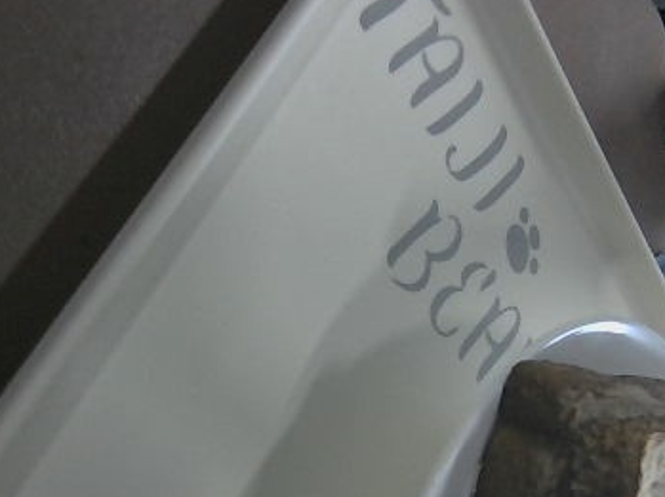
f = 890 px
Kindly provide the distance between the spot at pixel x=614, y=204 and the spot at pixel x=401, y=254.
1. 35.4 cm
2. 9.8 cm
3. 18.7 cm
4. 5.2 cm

2.

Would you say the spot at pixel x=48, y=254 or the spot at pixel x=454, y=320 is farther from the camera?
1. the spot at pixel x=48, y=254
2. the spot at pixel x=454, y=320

2.

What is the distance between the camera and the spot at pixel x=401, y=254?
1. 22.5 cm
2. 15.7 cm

1.

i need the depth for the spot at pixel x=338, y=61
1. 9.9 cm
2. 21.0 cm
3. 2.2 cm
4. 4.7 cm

2.

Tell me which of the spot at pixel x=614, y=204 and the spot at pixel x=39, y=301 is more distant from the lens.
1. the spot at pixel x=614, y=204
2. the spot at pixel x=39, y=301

1.

